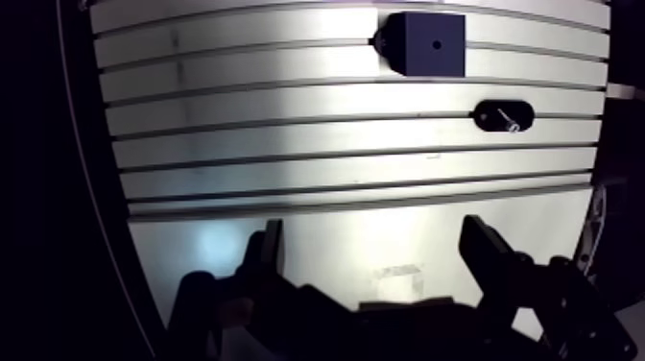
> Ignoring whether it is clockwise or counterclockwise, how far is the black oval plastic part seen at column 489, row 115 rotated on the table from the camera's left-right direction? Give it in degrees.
4 deg
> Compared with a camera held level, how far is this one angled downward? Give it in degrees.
67 deg
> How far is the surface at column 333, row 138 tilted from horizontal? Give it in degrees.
0 deg
